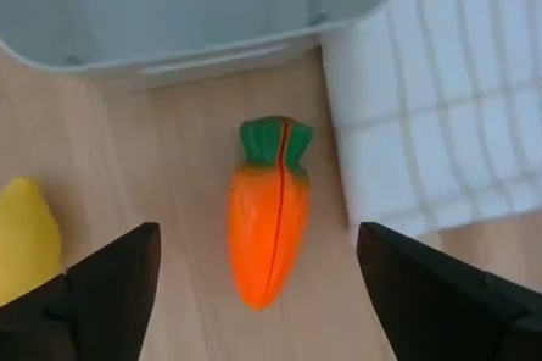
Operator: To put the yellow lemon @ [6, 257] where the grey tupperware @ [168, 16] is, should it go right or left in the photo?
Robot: right
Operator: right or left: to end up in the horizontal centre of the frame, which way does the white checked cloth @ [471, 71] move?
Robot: left
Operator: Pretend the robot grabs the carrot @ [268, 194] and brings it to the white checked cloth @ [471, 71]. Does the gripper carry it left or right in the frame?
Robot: right
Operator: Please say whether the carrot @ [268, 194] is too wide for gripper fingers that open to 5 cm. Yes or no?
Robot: No
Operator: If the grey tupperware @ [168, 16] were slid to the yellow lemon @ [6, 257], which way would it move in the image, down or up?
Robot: down
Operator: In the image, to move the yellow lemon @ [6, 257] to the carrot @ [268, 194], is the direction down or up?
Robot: up
